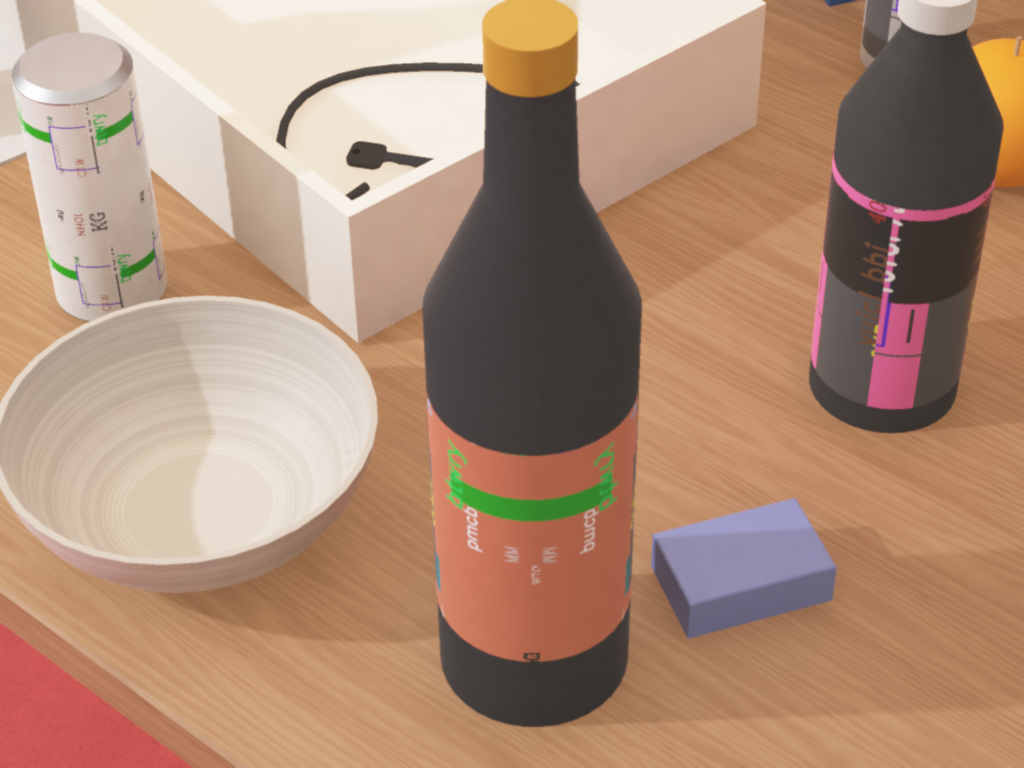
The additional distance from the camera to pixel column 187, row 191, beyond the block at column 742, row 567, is 20.7 centimetres.
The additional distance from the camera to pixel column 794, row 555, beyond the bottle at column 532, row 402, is 15.5 centimetres.
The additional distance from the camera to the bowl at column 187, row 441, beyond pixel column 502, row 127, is 27.6 centimetres.
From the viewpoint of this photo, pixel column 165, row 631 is 88.5 centimetres away.
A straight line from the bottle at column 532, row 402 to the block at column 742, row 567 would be 18.7 centimetres long.
